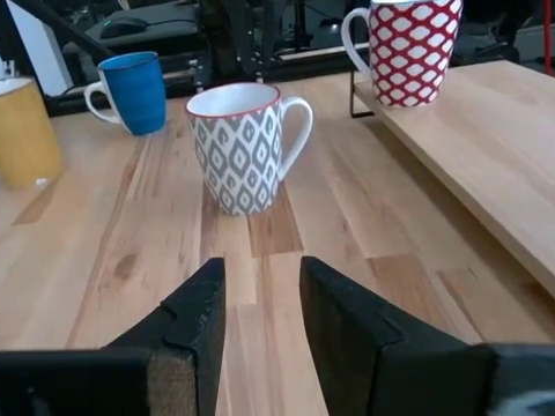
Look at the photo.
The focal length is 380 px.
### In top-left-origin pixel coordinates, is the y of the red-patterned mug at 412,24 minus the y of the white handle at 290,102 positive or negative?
negative

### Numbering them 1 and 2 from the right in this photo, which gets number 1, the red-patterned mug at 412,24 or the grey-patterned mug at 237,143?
the red-patterned mug

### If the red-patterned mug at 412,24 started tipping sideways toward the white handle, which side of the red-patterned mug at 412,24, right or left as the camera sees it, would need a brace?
left

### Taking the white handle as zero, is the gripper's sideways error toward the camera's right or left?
left

